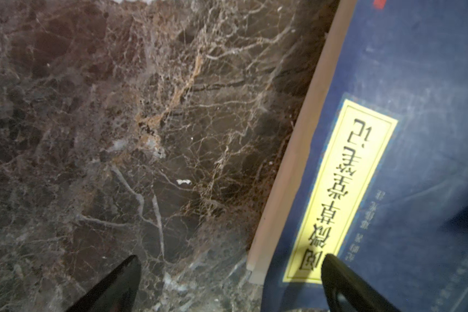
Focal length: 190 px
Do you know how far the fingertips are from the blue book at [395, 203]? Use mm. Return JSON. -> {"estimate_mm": 94}
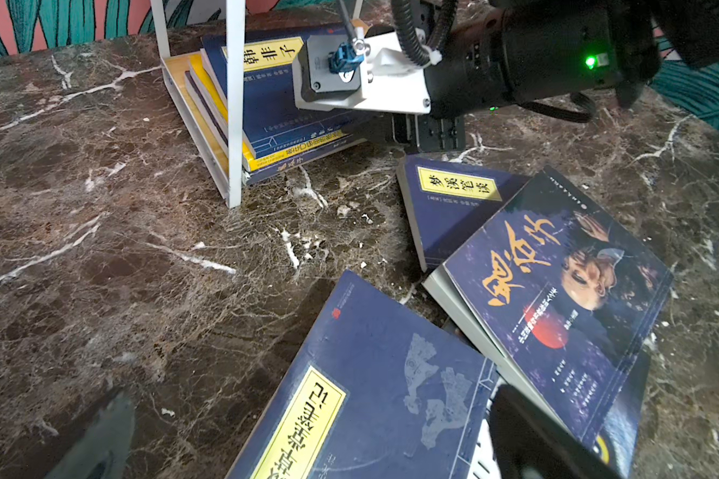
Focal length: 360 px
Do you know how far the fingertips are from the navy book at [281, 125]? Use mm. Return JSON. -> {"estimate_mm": 260}
